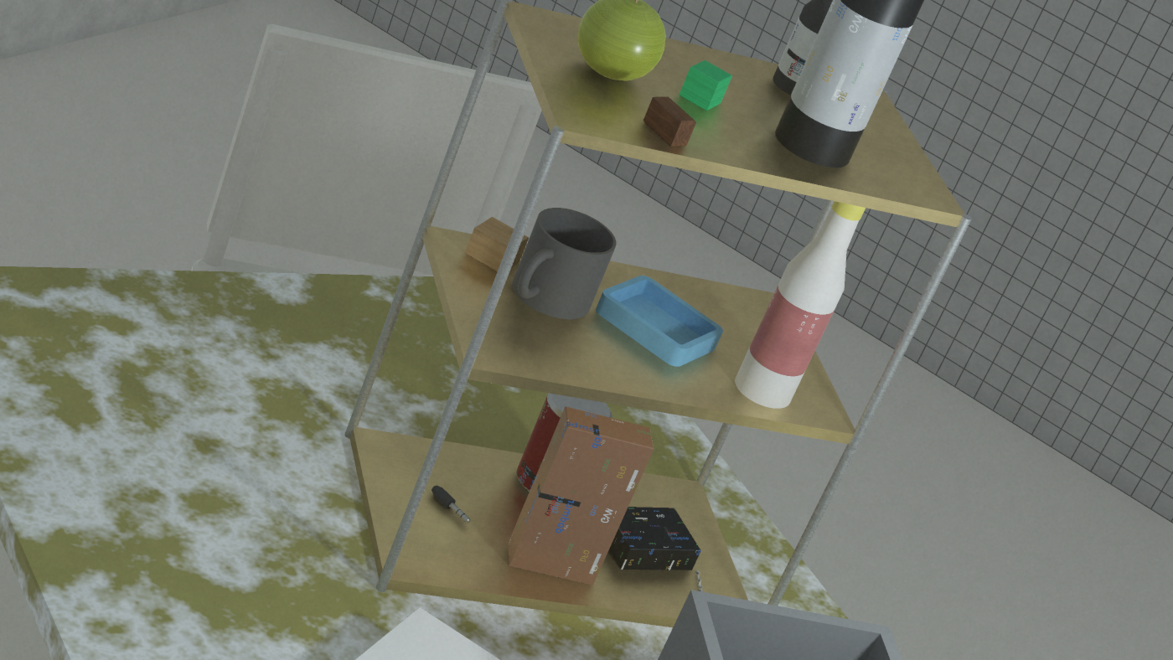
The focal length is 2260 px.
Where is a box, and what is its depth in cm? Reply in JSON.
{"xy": [580, 496], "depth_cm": 228.6}
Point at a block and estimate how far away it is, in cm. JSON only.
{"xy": [669, 121], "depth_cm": 203.2}
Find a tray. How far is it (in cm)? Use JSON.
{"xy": [659, 320], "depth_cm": 231.0}
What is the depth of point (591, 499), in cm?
228.9
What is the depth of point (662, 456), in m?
2.631
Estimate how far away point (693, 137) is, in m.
2.069
